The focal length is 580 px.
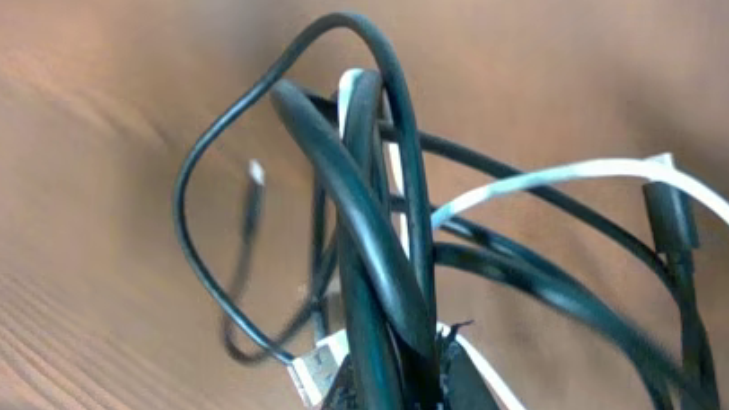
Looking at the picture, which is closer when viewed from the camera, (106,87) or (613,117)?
(613,117)

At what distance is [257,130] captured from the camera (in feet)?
1.331

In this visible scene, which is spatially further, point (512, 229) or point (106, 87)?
point (106, 87)

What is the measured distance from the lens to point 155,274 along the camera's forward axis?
1.263 feet

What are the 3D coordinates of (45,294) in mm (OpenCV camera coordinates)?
(-216, 60, 405)

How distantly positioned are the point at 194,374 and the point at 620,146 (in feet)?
0.919

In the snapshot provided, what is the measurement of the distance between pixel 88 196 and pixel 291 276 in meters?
0.178

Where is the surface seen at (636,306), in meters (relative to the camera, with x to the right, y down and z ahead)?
(0.138, 0.052, 0.290)

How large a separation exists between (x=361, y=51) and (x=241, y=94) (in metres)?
0.092

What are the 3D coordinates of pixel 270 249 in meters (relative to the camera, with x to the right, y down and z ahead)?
(-0.058, 0.027, 0.367)

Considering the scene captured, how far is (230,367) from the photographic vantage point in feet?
1.130

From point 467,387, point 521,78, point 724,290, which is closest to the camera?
point 467,387

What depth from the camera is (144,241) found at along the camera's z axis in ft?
1.303

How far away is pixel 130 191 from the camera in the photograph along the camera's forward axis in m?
0.418

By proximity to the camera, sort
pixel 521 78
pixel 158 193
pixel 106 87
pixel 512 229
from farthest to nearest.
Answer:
pixel 106 87 > pixel 158 193 > pixel 521 78 > pixel 512 229

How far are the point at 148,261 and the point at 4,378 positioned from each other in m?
0.118

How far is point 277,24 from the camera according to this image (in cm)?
43.8

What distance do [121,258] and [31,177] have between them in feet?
0.392

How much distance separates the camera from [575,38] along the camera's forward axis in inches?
14.13

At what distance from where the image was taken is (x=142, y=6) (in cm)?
49.1

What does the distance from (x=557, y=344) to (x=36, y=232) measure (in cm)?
36.4

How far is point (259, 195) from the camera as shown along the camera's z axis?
38.5 cm

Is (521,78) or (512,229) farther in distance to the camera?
(521,78)
